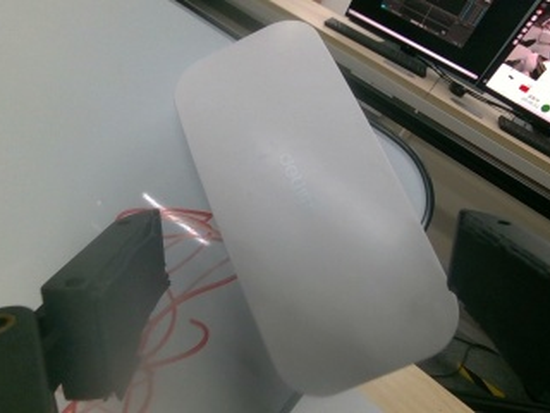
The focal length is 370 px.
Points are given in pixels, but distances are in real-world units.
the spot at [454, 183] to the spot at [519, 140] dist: 0.26 m.
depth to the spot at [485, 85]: 1.46 m.
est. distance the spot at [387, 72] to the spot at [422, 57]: 0.33 m.
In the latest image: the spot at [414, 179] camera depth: 0.15 m.
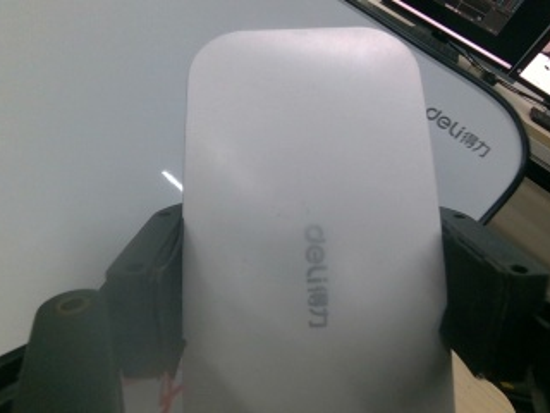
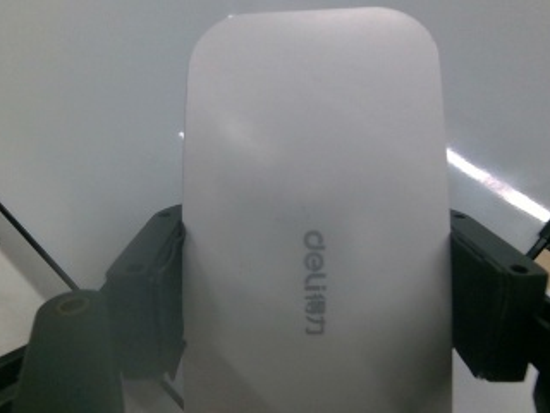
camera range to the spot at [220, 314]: 0.08 m.
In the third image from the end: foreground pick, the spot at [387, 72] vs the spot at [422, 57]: The spot at [387, 72].
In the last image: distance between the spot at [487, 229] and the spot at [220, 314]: 0.06 m.
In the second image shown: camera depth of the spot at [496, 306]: 0.07 m.
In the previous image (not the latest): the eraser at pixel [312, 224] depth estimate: 0.08 m.
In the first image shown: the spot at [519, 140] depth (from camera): 1.30 m.
